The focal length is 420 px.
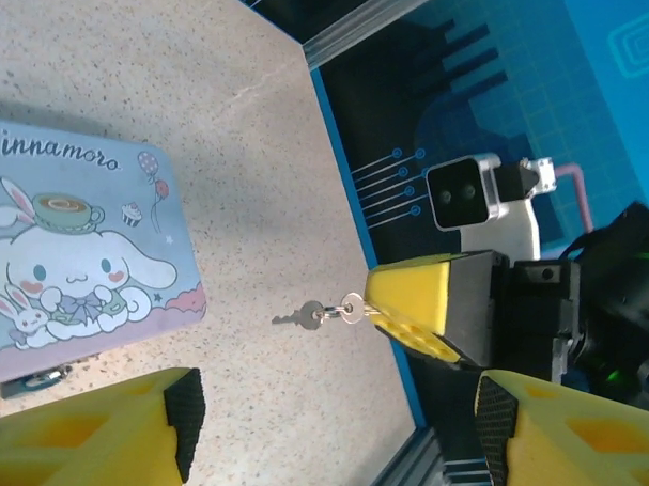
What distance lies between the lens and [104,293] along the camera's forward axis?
0.761 ft

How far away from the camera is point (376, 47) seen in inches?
30.23

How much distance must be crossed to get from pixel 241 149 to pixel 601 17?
21.59 inches

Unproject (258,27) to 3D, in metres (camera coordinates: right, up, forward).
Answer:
(-0.104, 0.341, 0.650)

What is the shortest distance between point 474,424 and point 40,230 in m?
0.681

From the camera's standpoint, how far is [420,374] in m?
0.724

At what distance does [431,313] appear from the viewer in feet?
0.627

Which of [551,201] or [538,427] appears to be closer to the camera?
[538,427]

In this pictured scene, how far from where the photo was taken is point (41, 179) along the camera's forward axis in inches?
8.72

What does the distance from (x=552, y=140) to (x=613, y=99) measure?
0.301ft

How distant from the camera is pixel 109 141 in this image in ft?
0.865

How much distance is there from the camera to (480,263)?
0.211 meters

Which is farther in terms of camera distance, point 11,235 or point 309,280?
point 309,280

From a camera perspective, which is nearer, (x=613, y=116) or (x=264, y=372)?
(x=264, y=372)

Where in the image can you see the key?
[299,317]

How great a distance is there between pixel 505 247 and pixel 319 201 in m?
0.407

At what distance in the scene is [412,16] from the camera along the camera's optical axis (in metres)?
0.732

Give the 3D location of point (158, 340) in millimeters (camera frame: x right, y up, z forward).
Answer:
(-133, -78, 336)
